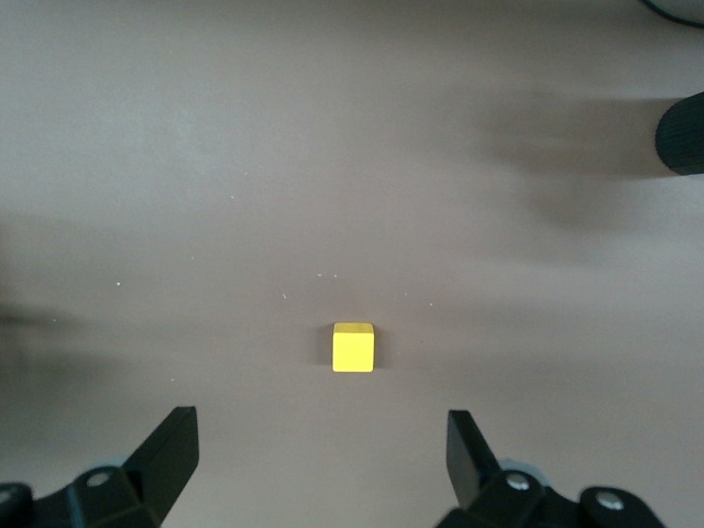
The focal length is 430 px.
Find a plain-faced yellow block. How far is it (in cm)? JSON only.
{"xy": [353, 338], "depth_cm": 51.7}
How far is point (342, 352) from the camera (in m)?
0.519
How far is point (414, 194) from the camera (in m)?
0.542
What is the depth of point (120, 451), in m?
0.592
